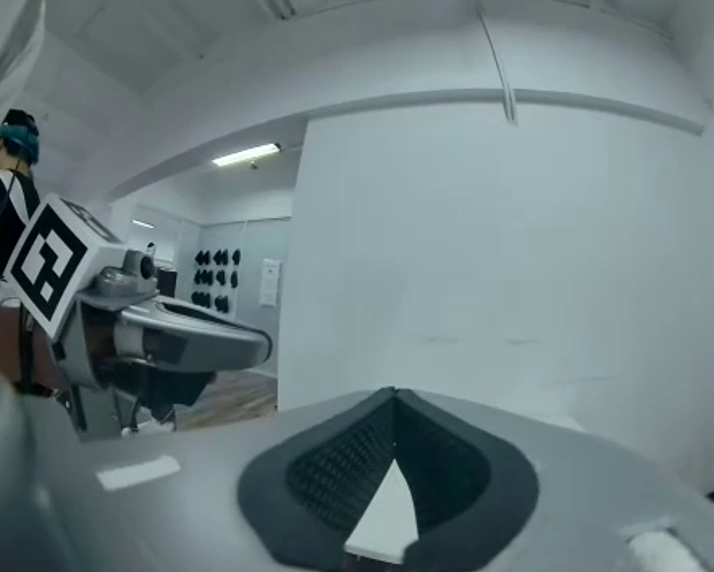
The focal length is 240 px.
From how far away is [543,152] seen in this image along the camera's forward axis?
2.391 feet

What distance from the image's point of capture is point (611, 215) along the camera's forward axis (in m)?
0.609

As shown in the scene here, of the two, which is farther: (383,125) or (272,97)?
(272,97)

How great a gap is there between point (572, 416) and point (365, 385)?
0.790 meters

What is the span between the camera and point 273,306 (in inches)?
152.23

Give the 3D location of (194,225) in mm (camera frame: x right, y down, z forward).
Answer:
(-3468, -1228, 4747)

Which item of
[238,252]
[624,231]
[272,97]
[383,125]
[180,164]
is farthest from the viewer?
[238,252]

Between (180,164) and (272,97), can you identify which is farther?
(180,164)

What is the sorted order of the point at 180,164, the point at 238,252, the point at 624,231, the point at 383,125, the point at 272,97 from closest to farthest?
the point at 624,231
the point at 383,125
the point at 272,97
the point at 180,164
the point at 238,252

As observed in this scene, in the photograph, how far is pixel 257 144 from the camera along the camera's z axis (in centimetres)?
149.8

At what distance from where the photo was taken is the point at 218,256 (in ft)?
14.837

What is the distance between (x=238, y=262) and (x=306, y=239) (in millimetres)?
3719

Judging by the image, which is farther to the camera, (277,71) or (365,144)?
(277,71)

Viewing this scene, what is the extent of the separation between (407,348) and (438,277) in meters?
0.288

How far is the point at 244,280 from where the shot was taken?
4171 millimetres

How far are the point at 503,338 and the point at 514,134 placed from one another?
83.9cm

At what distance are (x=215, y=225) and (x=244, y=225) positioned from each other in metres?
0.907

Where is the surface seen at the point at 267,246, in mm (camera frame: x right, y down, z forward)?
(-1511, -649, 4034)

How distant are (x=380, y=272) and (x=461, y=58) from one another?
3.690 ft

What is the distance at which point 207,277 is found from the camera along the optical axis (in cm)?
458.6

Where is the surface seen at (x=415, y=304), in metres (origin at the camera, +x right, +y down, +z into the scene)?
(0.216, 0.070, 0.881)

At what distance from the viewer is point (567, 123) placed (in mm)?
685

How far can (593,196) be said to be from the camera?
64.1 centimetres
